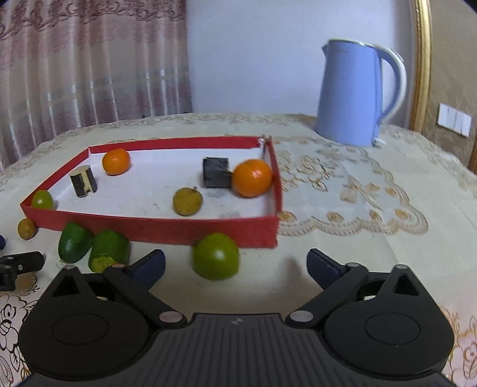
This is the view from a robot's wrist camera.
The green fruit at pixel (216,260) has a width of 3cm.
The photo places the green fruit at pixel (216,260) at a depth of 15cm.
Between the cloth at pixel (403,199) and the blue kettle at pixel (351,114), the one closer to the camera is the cloth.
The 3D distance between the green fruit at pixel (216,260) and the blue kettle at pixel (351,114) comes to 42cm.
